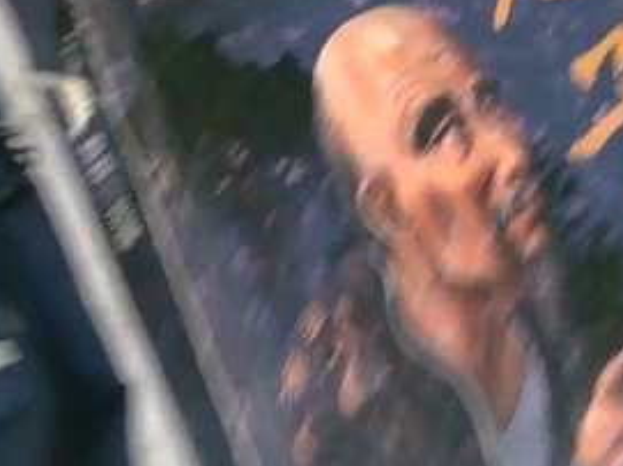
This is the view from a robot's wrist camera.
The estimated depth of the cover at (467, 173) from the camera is 15.9 cm.
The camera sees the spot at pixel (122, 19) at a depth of 13.0 cm.
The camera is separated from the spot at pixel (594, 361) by 16.6 cm.
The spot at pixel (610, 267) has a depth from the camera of 17.2 cm.
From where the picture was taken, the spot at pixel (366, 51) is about 15.3 cm away.
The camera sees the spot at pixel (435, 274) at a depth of 15.1 cm.
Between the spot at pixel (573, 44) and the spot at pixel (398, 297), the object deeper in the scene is the spot at pixel (573, 44).
